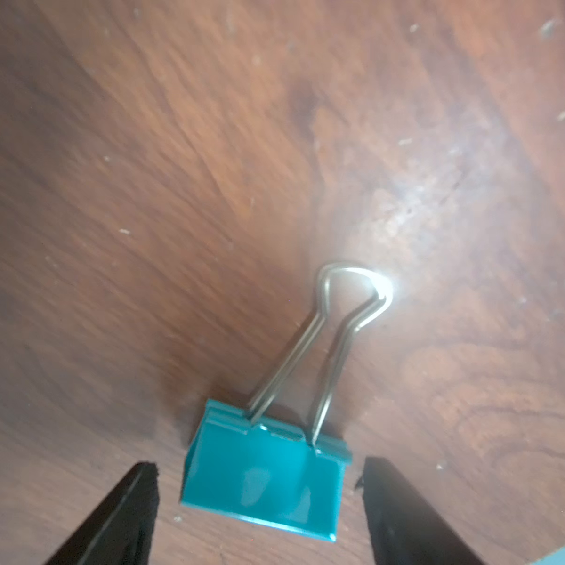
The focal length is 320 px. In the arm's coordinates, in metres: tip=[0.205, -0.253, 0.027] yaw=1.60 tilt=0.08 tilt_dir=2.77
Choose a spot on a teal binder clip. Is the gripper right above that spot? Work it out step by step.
Teal binder clip: pixel (264, 483)
Spot straight below the gripper: (264, 442)
Error right in the picture ≈ 0.000 m
Error up in the picture ≈ -0.010 m
Picture right, in the arm's axes = (cos(yaw), sin(yaw)) = (cos(1.60), sin(1.60)) = (-0.029, 1.000)
Picture up, in the arm's axes = (-sin(yaw), cos(yaw)) = (-1.000, -0.029)
Move = error right · picture right + error up · picture up = 0.000 · (-0.029, 1.000) + (-0.010) · (-1.000, -0.029) = (0.010, 0.000) m
New position = tip + move = (0.205, -0.253) + (0.010, 0.000) = (0.215, -0.253) m
Distance to move = √(0.010² + 0.000²) = 0.010 m
Lined up (within 0.02 m)? 0.010 < 0.02, so yes
